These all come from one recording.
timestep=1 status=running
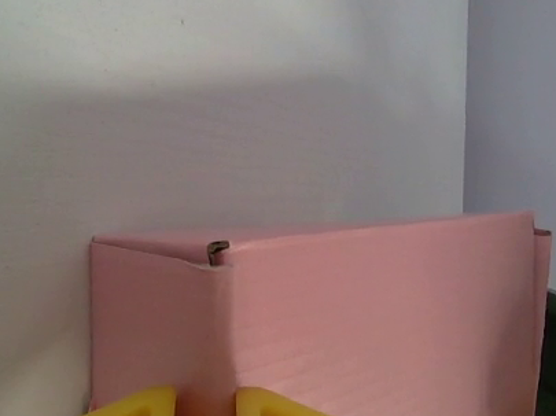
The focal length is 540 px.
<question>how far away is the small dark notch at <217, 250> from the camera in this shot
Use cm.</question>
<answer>Depth: 9.7 cm.</answer>
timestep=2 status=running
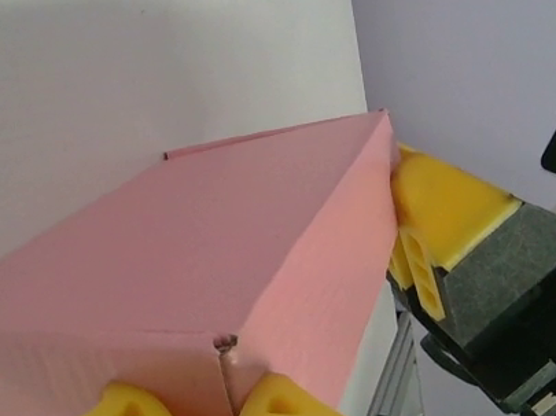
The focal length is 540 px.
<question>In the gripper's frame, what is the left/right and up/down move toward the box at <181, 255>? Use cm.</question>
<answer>The offset is 0.8 cm left and 0.9 cm up.</answer>
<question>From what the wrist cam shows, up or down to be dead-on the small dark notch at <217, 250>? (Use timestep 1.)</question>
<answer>Looks like up.</answer>
